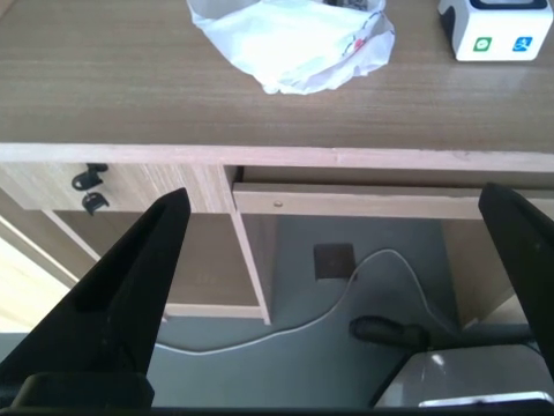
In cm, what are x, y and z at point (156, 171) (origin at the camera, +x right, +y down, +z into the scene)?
(-14.3, -4.3, 46.1)

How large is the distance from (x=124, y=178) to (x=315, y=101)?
0.254m

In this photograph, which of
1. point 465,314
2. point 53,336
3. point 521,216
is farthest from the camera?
point 465,314

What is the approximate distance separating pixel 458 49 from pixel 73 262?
70.6 centimetres

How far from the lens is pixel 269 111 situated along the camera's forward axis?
16.33 inches

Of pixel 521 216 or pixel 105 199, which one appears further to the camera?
pixel 105 199

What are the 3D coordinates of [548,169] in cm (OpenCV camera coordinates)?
(29.2, -4.2, 38.4)

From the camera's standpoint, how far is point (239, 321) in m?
1.006

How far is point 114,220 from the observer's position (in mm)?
755

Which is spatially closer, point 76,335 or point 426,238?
point 76,335

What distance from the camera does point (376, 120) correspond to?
40.1cm

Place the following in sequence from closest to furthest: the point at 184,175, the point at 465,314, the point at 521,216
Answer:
the point at 521,216 → the point at 184,175 → the point at 465,314

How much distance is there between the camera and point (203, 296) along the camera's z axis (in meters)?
0.939

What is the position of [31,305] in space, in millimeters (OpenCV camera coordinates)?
(-514, 206, 811)

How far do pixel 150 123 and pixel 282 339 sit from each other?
721mm

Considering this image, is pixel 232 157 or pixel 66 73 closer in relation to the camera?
pixel 232 157

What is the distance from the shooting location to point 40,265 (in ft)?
2.091

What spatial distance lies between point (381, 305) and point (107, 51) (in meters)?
0.840

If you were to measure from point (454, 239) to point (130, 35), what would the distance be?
0.905 metres

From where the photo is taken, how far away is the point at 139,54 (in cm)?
48.1

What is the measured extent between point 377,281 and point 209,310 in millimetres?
459

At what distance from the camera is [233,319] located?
3.317 ft

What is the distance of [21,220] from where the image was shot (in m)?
0.575
